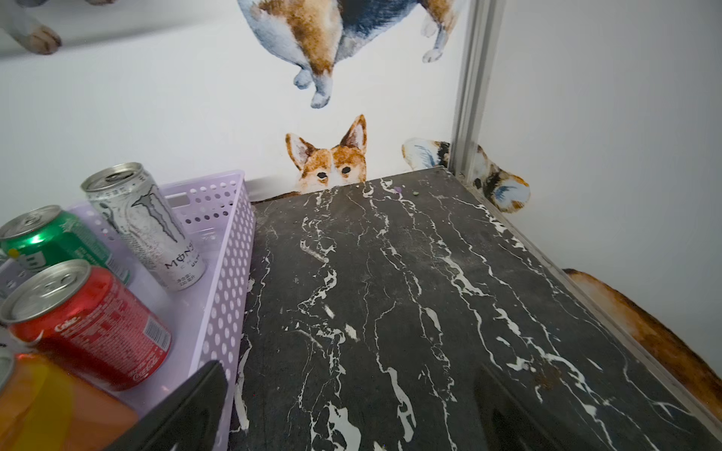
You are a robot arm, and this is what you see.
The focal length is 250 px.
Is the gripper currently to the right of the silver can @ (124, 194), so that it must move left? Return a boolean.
true

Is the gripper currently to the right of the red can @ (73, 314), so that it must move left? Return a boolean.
true

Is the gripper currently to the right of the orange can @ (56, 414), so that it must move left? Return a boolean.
true

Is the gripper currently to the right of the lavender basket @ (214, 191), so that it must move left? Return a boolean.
true

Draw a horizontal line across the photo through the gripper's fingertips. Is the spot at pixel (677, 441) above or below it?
below

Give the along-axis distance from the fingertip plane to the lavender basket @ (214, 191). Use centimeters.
30.9 centimeters

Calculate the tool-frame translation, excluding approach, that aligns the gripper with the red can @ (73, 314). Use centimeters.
left 20.7 centimeters and down 4.9 centimeters

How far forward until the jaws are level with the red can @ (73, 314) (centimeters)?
7.7 centimeters

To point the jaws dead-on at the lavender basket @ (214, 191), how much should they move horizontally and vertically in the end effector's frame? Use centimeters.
left 21.3 centimeters and down 3.9 centimeters

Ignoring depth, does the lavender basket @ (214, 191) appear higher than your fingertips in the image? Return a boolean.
true

